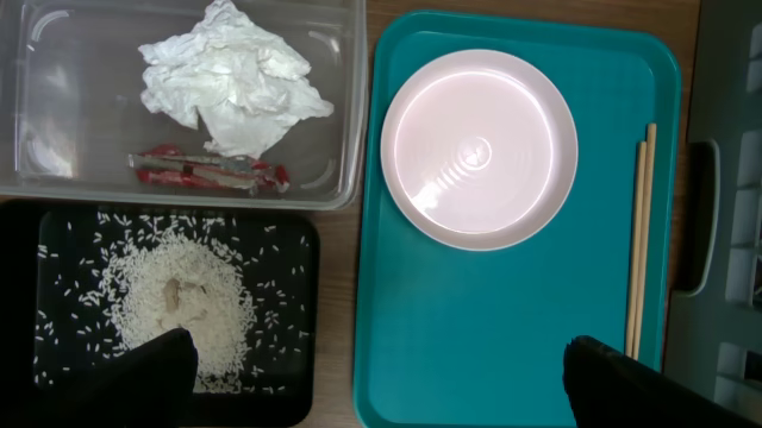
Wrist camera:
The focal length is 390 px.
Operator: Determine whether the white plate is narrower than 5 inches. Return JSON.
Robot: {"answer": false}
